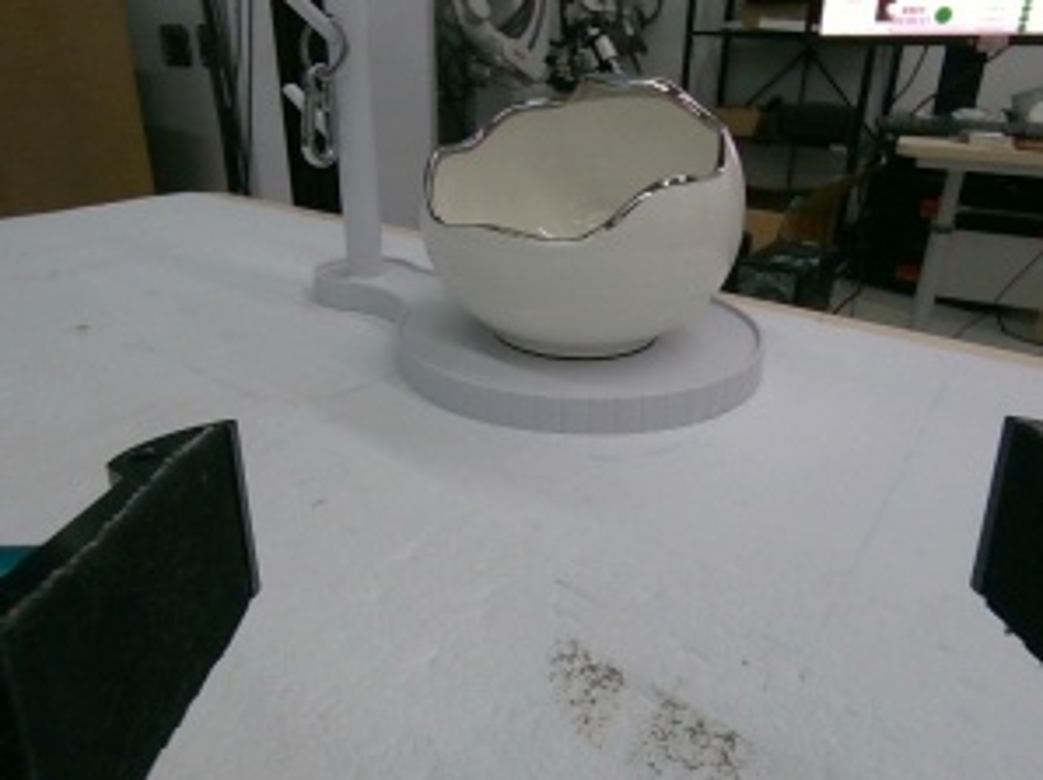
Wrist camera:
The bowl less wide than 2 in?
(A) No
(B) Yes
A
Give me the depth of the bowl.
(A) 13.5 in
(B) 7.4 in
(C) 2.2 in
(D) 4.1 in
A
